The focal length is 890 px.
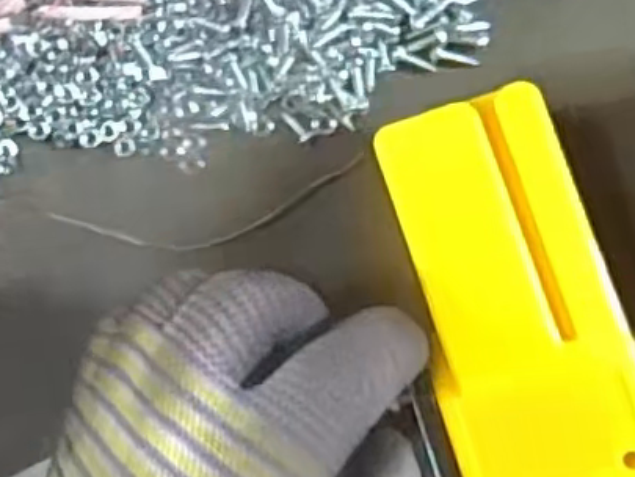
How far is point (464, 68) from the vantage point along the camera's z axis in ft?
0.901

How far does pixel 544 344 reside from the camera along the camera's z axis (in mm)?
227

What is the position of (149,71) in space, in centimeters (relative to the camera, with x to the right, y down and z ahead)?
(-5.2, -5.2, 26.7)

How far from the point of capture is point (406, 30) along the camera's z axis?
0.272 meters

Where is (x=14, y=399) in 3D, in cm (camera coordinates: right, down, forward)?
(-9.7, 5.2, 27.9)

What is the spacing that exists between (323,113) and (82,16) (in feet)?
0.264

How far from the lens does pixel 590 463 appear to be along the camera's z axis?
0.746 ft

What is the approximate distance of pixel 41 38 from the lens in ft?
0.866

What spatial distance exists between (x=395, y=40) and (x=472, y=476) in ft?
0.410

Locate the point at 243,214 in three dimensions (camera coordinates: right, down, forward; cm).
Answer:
(-2.3, -0.8, 27.6)

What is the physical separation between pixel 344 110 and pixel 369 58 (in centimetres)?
1.7

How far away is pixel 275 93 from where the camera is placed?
0.270 m

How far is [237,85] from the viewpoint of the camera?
0.268 meters

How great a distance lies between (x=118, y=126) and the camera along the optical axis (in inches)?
10.74

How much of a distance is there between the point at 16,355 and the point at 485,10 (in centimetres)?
18.1

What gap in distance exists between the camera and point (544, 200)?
0.227m
